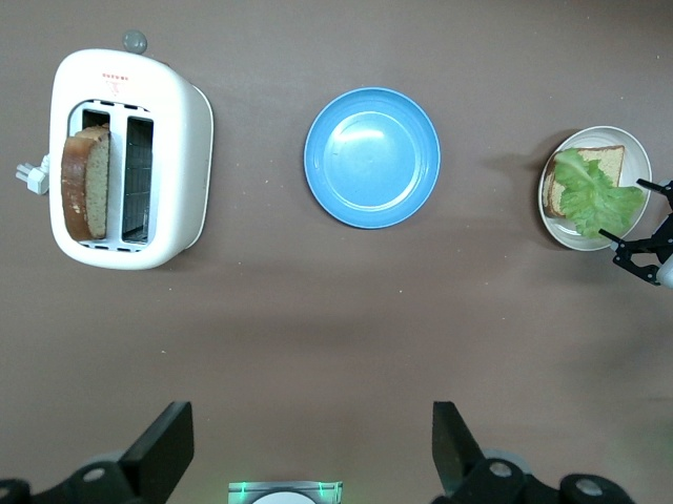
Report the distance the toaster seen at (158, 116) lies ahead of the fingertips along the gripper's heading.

Around 0.261 m to go.

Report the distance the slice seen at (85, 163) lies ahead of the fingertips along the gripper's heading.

Around 0.204 m to go.

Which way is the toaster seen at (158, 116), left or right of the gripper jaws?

left

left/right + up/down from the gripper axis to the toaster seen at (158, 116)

It's 0.174 m to the left and 0.182 m up.

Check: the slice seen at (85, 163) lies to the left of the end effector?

Yes

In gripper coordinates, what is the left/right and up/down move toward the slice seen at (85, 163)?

Aligning the claw with the slice seen at (85, 163) in gripper coordinates takes 0.215 m to the left and 0.127 m up.

